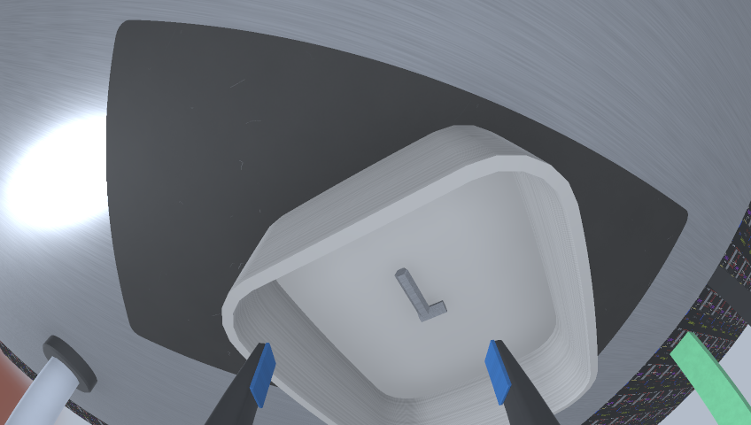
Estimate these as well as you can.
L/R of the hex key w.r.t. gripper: right
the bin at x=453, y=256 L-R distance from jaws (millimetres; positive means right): +40
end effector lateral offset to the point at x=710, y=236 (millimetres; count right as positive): +298
